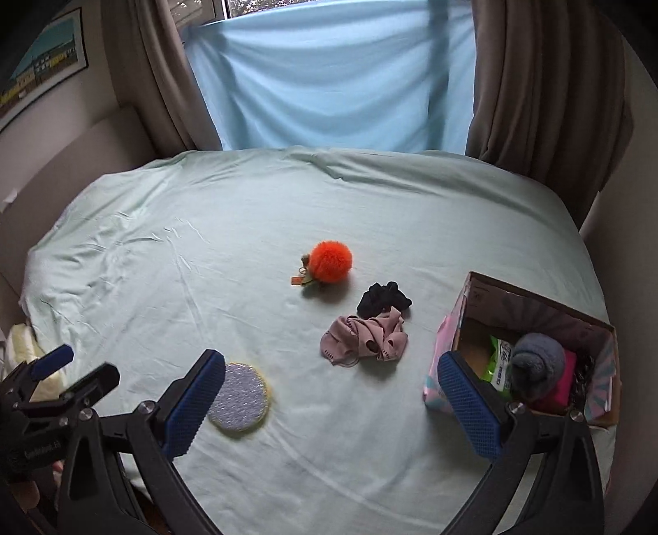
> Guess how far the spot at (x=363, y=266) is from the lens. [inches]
17.0
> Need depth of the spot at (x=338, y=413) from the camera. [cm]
29.0
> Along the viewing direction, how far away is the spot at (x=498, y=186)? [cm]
50.7
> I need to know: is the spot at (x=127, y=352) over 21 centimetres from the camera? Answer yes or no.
Yes
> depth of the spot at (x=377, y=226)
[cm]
48.7
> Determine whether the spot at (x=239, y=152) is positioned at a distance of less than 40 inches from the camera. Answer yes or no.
Yes
